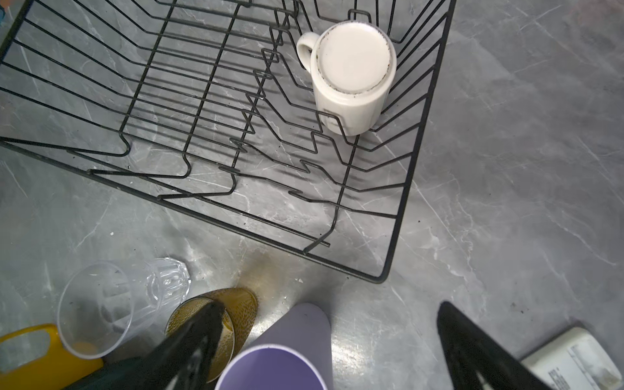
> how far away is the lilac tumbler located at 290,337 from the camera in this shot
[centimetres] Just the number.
16.9
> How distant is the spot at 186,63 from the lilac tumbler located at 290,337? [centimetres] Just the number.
39.9
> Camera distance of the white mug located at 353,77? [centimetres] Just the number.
20.0
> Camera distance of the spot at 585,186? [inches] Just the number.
10.5
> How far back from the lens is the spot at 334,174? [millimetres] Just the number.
300
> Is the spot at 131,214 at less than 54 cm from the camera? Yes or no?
Yes
